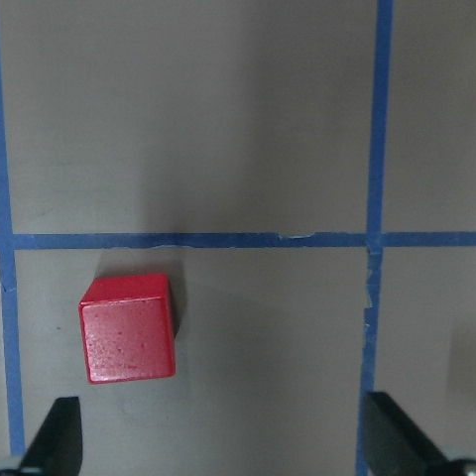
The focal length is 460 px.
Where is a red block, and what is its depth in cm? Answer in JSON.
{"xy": [125, 311], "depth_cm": 24.9}
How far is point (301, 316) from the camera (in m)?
0.304
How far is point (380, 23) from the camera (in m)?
0.276
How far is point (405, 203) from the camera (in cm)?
29.4
